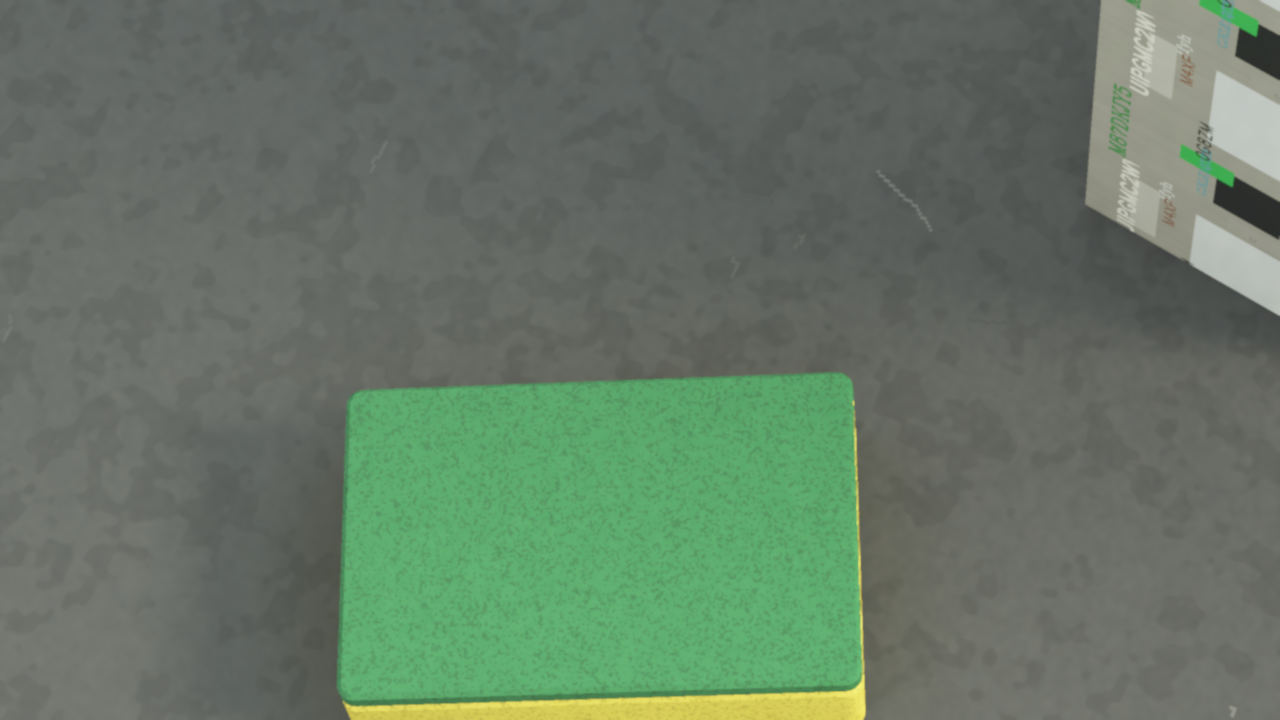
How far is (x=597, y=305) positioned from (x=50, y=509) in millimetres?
132

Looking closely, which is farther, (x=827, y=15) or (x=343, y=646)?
(x=827, y=15)

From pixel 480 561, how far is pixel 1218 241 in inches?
7.03

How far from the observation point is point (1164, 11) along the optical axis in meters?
0.706

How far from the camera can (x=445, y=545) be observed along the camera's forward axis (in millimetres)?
745

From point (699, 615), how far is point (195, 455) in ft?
0.430

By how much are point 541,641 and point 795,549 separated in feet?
0.187

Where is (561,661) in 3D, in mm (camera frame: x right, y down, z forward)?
(-16, 63, 731)

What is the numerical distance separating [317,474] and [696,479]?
94mm

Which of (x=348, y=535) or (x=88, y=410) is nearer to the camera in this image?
(x=348, y=535)

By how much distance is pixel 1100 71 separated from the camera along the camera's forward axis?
743 mm

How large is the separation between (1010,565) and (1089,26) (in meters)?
0.138

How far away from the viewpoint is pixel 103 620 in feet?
2.545

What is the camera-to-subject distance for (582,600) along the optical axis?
73.7cm

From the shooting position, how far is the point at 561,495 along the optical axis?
74.7 centimetres

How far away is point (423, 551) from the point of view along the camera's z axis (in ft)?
2.442

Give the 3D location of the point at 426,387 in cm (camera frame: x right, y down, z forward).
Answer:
(-4.9, 0.6, 79.4)

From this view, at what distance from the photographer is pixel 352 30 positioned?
836 millimetres

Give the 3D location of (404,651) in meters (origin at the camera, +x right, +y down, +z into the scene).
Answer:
(-0.050, 0.061, 0.735)

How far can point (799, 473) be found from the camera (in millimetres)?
745
